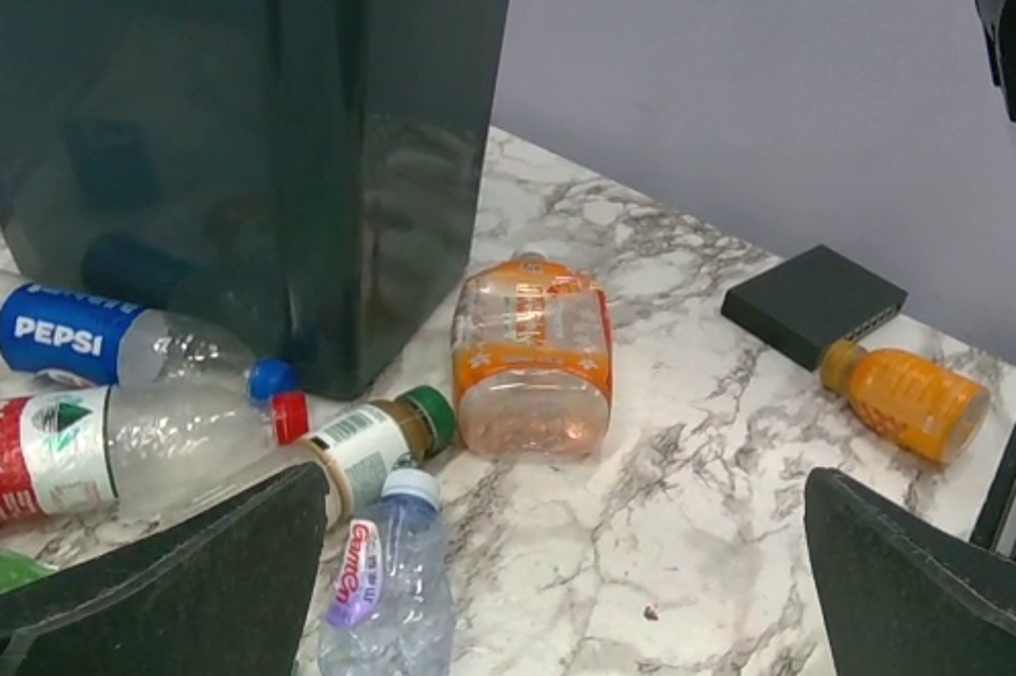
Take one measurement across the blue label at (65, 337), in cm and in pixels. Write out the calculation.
True span ~ 4.9 cm
Endpoints: (59, 372), (74, 293)
Span in the image = sqrt((74 - 59)**2 + (372 - 293)**2) = 80 px
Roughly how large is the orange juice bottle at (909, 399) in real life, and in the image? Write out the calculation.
True span ~ 12.4 cm
Endpoints: (823, 356), (974, 431)
Span in the image = sqrt((974 - 823)**2 + (431 - 356)**2) = 169 px
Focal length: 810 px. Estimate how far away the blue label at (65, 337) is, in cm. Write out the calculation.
Depth = focal length * true span / span in the image = 810 * 4.9 / 80 = 49.6 cm
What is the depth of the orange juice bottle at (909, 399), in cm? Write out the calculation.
Depth = focal length * true span / span in the image = 810 * 12.4 / 169 = 59.4 cm
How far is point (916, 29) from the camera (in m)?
0.676
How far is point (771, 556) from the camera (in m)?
0.506
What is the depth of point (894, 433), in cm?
59.9
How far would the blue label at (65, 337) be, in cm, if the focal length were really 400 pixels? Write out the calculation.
Depth = focal length * true span / span in the image = 400 * 4.9 / 80 = 24.5 cm
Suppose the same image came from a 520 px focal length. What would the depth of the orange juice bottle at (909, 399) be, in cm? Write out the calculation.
Depth = focal length * true span / span in the image = 520 * 12.4 / 169 = 38.2 cm
